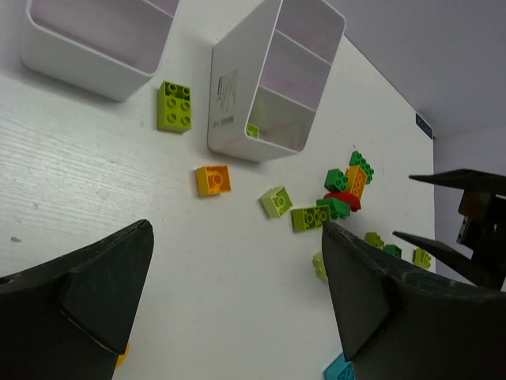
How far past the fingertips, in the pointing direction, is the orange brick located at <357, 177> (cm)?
28.2 cm
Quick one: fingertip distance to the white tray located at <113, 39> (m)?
0.241 m
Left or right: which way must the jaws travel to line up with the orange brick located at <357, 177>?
Right
